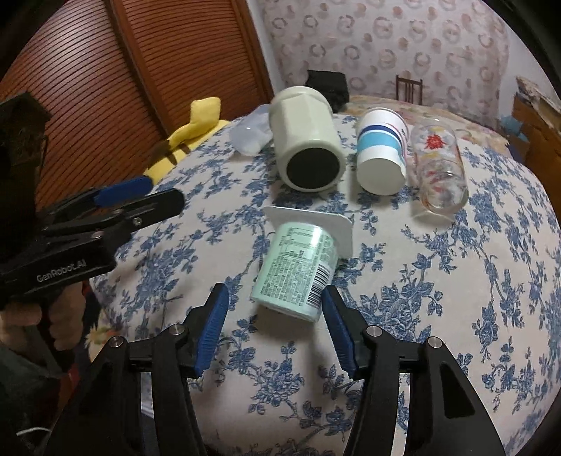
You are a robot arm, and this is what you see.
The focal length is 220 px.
Depth reading at pixel <346, 311>? Report lengths in centimetres. Digits only.
Answer:
9.2
Quick one: depth of the mint-green yogurt cup at pixel <296, 272>? Report lengths in centimetres. Digits only.
Answer:
12.2
Quick one: pixel <221, 322> nearer the lens than the large pale-green jar at pixel <306, 140>?
Answer:
yes
From where the camera sits, does pixel <330, 181> lie nearer than the blue-striped paper cup at pixel <380, 154>?
Answer:
no
What's the depth to pixel <433, 207>? Report lengths in centimetres. Digits only.
Answer:
16.9
From where this photo was taken, how far away is pixel <106, 231>? Report lengths in centimetres. Digits only.
Answer:
8.1
Compute the depth of pixel <238, 332> in camera coordinates. Report lengths in centimetres. Digits only.
Answer:
15.3
